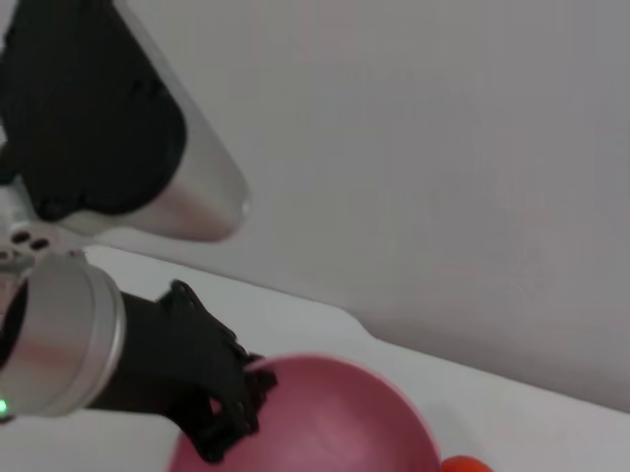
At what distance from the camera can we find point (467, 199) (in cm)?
43.7

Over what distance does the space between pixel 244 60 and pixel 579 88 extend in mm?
237

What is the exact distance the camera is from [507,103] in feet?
1.215

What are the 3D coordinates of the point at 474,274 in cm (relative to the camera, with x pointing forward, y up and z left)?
(48.2, -3.0, -12.4)

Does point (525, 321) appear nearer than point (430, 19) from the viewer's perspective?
No

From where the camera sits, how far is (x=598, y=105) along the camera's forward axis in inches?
13.46

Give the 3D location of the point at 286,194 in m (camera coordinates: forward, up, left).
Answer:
(0.520, 0.038, 0.030)

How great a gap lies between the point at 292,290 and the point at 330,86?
0.246 meters

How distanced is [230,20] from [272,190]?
0.486 ft

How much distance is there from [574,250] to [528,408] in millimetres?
136

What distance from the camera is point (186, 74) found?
48.7cm

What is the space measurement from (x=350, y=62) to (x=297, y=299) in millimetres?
277

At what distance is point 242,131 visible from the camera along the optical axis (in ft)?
1.625

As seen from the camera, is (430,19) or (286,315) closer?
(430,19)

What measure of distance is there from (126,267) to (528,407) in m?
0.460

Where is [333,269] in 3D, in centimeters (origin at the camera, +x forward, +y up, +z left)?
(55.8, -3.1, -1.1)

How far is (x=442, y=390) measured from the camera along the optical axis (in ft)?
1.626

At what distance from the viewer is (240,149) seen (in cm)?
50.9

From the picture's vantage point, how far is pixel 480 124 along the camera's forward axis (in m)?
0.391

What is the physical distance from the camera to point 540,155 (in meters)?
0.384
